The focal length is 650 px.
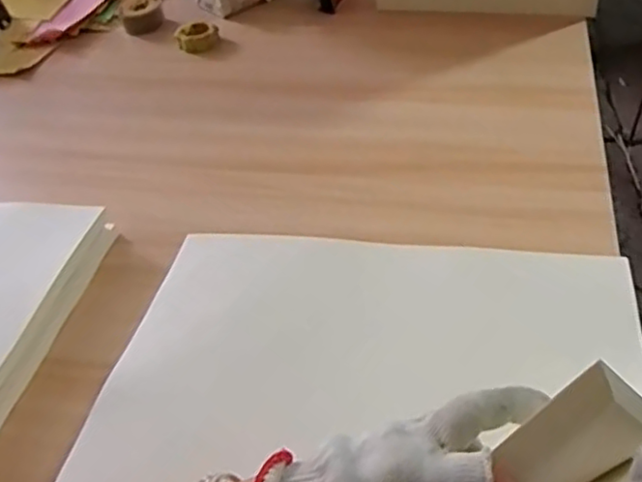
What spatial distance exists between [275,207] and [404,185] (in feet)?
0.513

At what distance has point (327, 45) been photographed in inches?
40.13

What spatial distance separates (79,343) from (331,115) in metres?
0.420

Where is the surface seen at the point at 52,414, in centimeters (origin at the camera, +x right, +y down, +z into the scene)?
(-23.5, 15.3, 62.2)

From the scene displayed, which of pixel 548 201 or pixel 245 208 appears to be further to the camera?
pixel 245 208

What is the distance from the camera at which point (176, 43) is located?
1.072 metres

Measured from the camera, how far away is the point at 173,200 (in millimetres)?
796

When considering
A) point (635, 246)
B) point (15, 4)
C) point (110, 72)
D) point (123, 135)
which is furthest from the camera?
point (635, 246)

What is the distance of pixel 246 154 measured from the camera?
0.845 meters

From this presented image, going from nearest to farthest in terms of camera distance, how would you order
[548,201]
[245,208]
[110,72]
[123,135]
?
[548,201], [245,208], [123,135], [110,72]

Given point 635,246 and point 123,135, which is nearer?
point 123,135

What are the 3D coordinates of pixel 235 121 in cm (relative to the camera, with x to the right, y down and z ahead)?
(-11.2, -16.5, 89.5)

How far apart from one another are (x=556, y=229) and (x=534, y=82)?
29.8 cm

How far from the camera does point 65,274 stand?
0.681 m

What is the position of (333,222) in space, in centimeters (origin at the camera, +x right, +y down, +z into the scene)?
(1.8, -2.3, 75.2)

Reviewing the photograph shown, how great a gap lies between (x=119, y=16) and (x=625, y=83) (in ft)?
5.544

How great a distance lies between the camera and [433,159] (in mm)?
789

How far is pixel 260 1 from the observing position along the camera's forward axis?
114.3cm

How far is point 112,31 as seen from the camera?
1122 millimetres

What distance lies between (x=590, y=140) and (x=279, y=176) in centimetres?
39.1

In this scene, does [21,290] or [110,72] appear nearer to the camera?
[21,290]

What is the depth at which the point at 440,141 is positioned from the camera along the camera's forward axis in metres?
0.808

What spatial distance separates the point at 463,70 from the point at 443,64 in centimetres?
3.3
